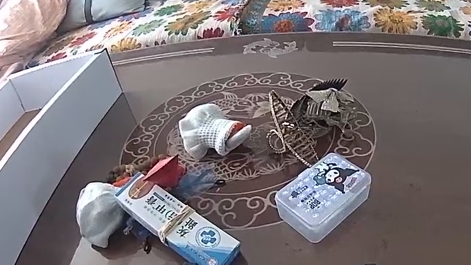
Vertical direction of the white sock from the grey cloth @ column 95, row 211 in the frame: up
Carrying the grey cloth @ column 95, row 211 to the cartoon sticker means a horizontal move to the right in the frame.
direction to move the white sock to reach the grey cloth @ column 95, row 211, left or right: left
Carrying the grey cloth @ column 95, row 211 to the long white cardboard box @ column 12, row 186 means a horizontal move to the left in the frame.
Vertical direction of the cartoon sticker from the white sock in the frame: down
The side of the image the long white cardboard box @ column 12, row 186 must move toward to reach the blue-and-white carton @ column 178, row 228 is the right.
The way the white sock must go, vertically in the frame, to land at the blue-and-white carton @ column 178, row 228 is down.
